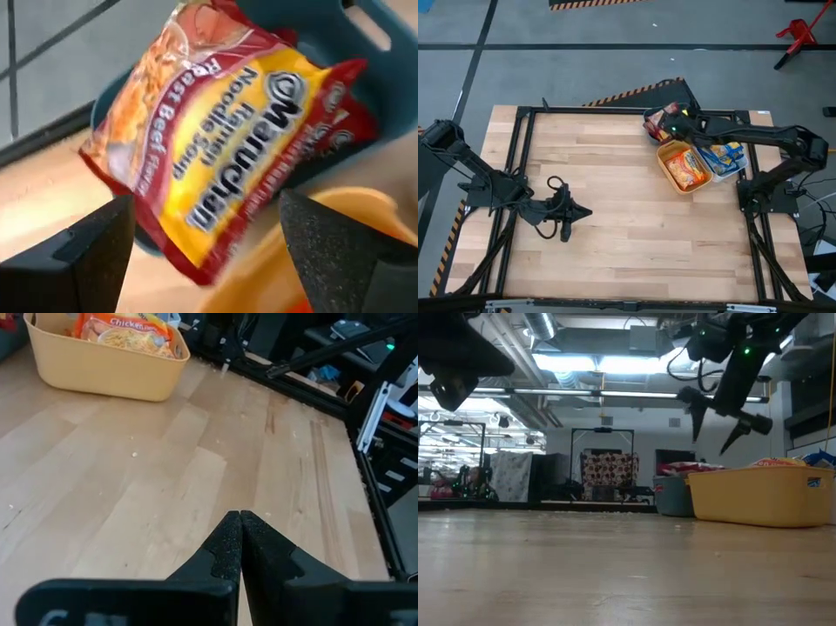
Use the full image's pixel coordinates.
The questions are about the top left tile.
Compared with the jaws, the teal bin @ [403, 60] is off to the right.
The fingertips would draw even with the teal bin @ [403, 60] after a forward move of 67 mm.
